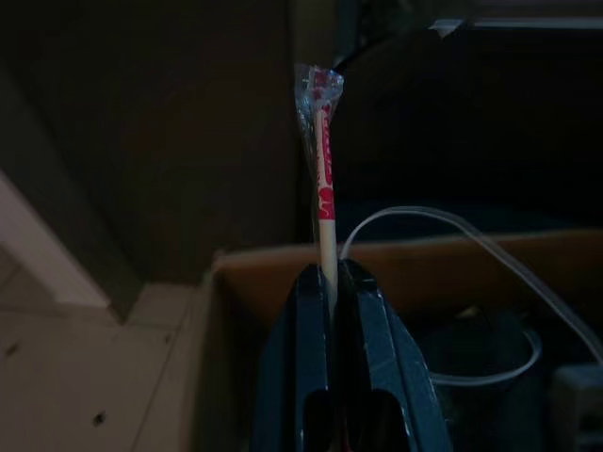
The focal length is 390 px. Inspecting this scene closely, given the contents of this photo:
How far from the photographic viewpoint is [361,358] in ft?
0.237

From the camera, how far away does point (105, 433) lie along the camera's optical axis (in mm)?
777

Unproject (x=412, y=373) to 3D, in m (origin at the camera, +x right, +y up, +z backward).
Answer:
(0.019, -0.027, -0.069)

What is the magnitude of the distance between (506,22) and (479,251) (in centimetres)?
18.4

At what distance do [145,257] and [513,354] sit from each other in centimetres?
82.1

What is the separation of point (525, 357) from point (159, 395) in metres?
0.738

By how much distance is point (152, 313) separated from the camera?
92.7 centimetres

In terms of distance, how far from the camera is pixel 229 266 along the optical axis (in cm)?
32.1

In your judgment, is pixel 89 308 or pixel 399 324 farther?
pixel 89 308

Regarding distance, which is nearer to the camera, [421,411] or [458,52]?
[421,411]

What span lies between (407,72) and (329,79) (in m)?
0.218

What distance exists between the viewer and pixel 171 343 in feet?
2.865

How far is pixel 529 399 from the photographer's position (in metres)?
0.282

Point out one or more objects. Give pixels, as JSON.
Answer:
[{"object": "wrapped straw", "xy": [322, 179]}]

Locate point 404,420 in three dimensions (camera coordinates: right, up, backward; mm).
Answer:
(16, -32, -62)

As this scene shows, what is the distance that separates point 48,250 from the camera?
2.548 feet

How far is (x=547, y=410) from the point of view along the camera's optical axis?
10.80 inches
